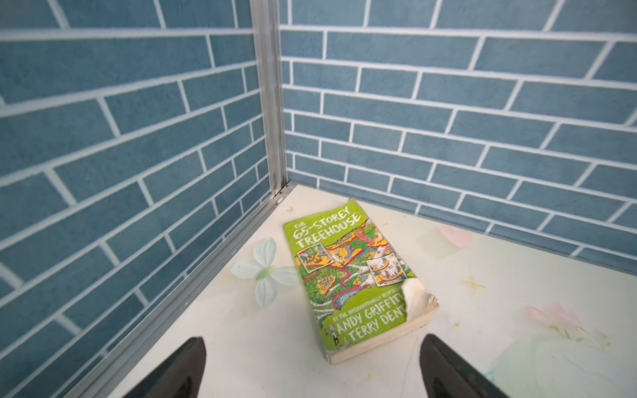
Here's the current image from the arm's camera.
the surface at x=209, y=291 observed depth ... 0.300 meters
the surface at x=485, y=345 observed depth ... 0.249 meters
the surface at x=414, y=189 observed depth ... 0.425 meters
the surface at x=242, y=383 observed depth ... 0.221 meters
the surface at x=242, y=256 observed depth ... 0.342 meters
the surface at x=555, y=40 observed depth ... 0.264 meters
